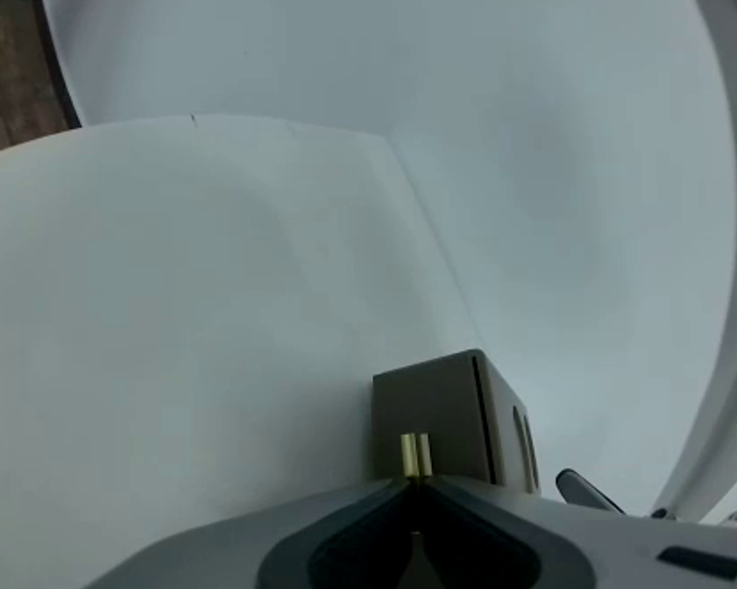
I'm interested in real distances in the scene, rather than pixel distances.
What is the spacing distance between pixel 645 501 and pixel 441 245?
1299 millimetres

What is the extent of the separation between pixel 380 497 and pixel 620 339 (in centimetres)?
60.8

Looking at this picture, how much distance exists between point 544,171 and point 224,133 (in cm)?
41.5

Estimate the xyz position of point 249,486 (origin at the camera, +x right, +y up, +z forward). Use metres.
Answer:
(-0.040, -0.058, 0.069)

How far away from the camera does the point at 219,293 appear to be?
95 millimetres

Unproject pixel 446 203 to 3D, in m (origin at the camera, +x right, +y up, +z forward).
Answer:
(0.121, 0.151, 0.420)

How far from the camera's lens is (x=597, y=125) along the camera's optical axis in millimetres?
290

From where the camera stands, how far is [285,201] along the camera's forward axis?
0.149 metres

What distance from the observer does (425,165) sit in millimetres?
406

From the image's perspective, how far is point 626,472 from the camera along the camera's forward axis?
52.6cm

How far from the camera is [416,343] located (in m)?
0.232

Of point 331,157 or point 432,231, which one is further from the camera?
point 432,231

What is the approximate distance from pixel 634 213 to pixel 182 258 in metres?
0.555

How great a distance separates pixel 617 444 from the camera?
510mm

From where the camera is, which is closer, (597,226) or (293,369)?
(293,369)

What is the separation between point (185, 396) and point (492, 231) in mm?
451

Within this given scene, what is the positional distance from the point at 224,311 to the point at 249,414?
3.7 cm

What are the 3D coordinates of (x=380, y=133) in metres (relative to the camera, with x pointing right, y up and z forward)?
(0.013, 0.252, 0.406)

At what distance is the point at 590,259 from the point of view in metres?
0.374

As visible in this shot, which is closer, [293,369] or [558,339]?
[293,369]

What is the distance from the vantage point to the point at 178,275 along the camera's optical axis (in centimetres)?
8.4

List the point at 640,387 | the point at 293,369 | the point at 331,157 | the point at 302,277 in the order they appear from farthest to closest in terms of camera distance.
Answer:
the point at 640,387, the point at 331,157, the point at 302,277, the point at 293,369

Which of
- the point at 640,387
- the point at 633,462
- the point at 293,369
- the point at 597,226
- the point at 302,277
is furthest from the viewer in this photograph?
the point at 633,462
